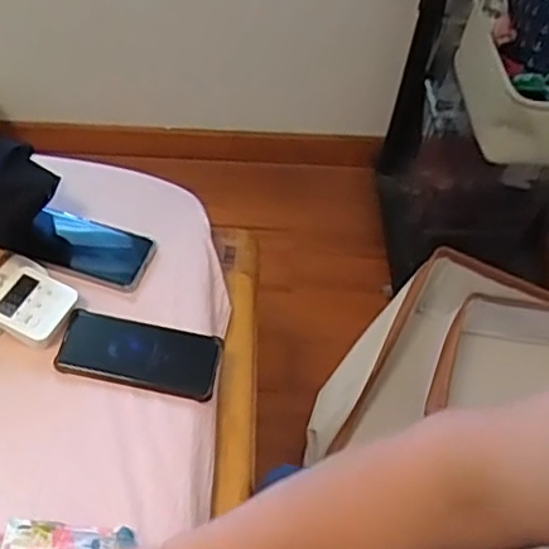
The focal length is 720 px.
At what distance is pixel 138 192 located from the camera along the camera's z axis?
0.873 m

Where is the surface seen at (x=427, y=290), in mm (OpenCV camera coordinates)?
(253, 34, 1317)

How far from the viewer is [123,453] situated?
663mm

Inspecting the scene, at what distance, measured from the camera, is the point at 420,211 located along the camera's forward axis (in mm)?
1402

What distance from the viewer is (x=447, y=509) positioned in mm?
428

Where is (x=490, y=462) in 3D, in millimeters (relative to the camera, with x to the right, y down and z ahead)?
(116, 106, 418)

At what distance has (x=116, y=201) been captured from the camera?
2.803 feet

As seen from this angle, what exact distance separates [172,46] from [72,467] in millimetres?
1155

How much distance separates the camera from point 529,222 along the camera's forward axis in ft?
4.703

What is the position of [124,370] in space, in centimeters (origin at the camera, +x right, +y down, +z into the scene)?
(-15.0, 9.6, 69.9)

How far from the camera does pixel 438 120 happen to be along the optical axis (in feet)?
4.469

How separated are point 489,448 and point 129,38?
1351 mm

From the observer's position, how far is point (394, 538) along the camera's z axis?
1.454 ft

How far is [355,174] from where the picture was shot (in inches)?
66.98

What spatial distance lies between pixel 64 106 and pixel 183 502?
133.0 cm
